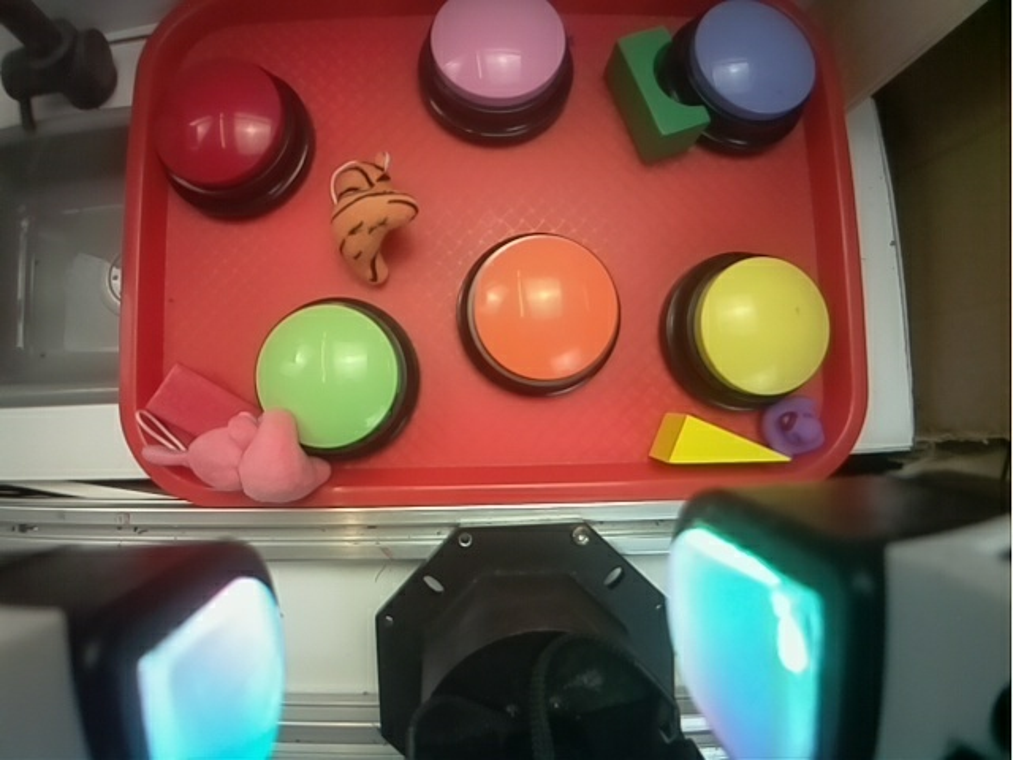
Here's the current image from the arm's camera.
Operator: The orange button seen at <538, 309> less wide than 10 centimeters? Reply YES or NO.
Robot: YES
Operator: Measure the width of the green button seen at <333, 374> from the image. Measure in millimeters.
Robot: 71 millimeters
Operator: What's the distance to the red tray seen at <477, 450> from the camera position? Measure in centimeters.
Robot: 28.7 centimeters
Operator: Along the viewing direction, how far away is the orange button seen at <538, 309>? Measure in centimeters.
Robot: 25.7 centimeters
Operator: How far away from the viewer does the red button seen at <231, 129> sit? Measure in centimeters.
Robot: 25.8 centimeters
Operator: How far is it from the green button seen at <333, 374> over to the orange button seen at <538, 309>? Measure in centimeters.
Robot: 10.6 centimeters
